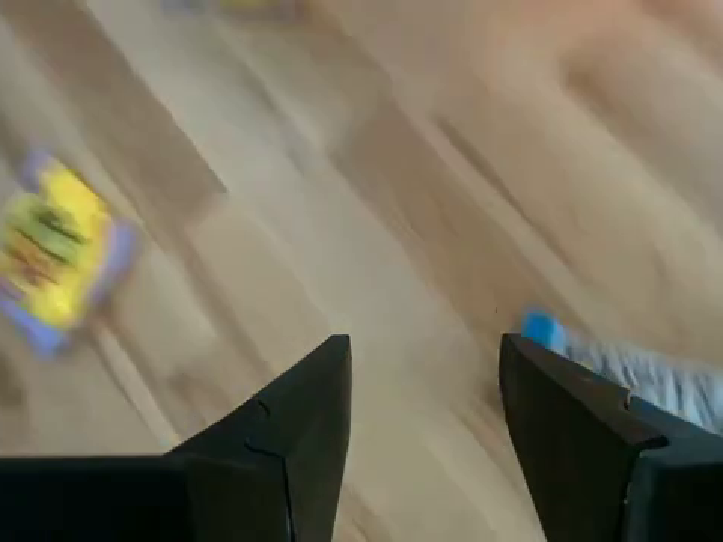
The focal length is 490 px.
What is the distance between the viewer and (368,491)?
198 mm

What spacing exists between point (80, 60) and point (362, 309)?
20.6 centimetres

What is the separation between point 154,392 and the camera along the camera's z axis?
9.08 inches

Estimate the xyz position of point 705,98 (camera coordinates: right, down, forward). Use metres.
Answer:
(0.132, -0.066, 0.179)

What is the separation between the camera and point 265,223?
0.225m

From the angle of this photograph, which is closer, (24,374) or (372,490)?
(372,490)

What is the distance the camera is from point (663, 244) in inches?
7.00

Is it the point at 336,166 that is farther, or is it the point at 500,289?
the point at 336,166

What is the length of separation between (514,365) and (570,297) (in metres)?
0.104

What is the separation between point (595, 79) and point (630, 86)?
1.4 centimetres

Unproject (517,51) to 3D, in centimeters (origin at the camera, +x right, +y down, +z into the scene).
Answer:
(6.6, -9.2, 20.1)

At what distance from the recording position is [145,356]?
0.234 metres

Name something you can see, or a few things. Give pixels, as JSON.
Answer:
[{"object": "slim blue-and-white bar", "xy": [663, 395]}]

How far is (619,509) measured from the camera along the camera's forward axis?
60 millimetres

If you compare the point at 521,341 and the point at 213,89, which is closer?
the point at 521,341

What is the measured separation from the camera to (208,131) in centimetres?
23.9

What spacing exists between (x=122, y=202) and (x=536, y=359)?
225 mm

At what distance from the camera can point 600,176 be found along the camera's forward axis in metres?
0.187
